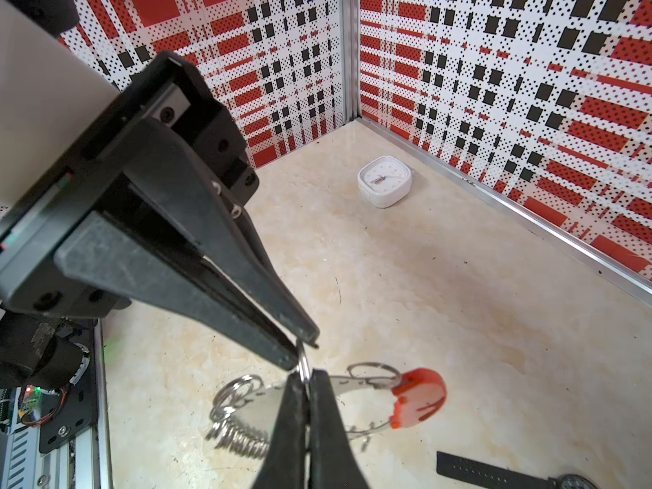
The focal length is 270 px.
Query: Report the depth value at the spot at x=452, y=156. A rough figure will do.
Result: 64 cm
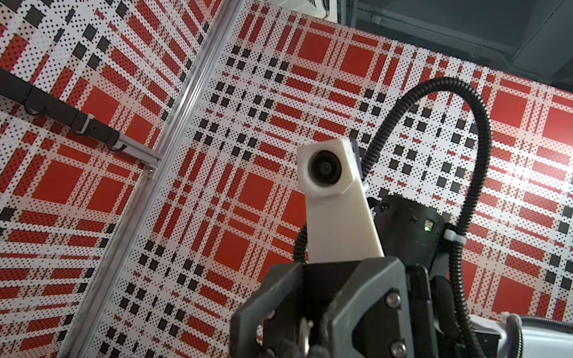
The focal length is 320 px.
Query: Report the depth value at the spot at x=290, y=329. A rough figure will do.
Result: 17 cm
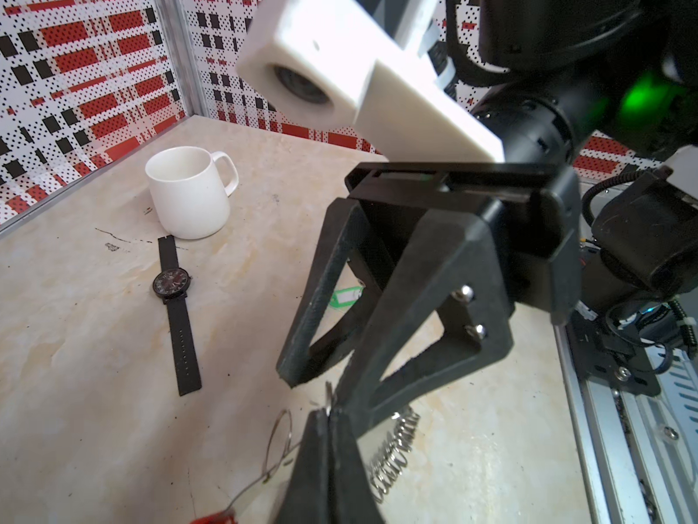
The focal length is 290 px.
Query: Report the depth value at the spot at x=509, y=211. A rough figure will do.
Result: 10 cm
